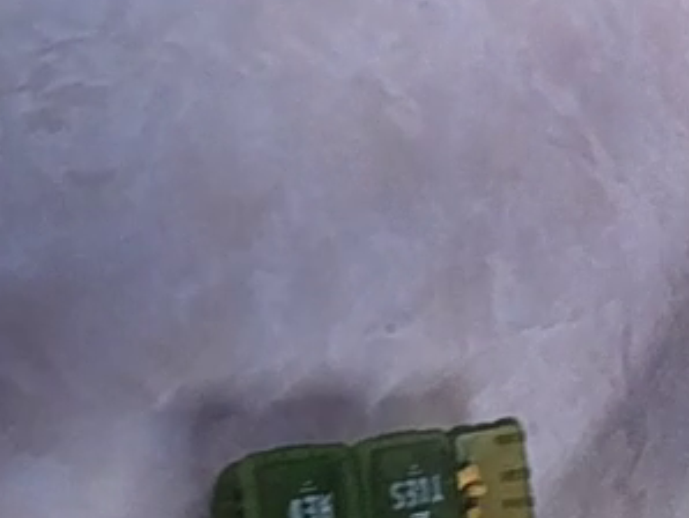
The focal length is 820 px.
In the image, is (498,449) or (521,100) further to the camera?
(521,100)

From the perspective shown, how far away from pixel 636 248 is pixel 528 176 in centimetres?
6.1

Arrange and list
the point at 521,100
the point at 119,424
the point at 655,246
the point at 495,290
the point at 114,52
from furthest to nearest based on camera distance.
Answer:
1. the point at 655,246
2. the point at 521,100
3. the point at 495,290
4. the point at 114,52
5. the point at 119,424

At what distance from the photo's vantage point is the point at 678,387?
0.976 ft

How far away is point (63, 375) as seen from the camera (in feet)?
0.570

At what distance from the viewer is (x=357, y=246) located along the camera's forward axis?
0.748 feet

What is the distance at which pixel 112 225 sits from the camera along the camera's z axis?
189mm

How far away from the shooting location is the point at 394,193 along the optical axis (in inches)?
9.47

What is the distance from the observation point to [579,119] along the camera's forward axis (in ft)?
0.993

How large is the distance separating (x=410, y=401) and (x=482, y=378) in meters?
0.029

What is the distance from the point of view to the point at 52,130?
18.6 centimetres

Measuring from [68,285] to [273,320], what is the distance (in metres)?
0.054

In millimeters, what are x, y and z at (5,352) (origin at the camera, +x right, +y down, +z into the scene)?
(-73, 22, 168)

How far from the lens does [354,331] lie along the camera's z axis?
22.0 cm

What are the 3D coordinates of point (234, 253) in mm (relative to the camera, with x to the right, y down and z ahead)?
(-28, -1, 206)

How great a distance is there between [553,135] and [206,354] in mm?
161

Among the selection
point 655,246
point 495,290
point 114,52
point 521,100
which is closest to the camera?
point 114,52

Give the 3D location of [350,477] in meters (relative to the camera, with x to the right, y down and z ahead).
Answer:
(0.002, 0.049, 0.179)

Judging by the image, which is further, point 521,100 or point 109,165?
point 521,100

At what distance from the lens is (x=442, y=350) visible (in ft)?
0.774

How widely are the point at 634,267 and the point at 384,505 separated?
6.36 inches
